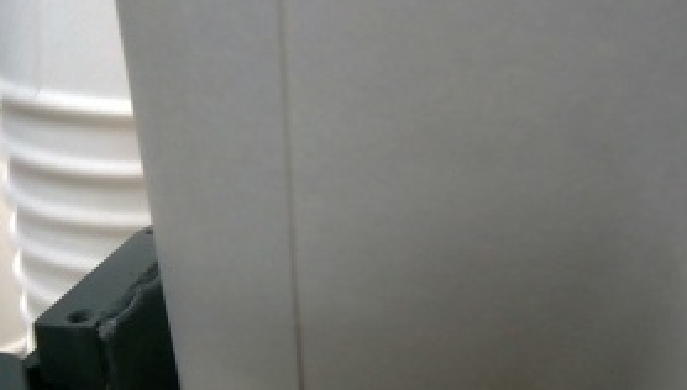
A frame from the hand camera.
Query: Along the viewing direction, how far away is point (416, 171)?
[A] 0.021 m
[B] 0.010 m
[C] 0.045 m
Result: C
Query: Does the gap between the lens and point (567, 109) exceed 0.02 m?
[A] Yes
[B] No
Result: A
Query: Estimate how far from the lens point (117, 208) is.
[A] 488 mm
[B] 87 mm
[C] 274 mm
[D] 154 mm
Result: D
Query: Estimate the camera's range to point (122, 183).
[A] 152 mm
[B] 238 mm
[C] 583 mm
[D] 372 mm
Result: A
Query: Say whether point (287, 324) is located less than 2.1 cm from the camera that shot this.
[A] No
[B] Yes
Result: A
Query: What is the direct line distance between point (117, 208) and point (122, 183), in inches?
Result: 0.3 in.
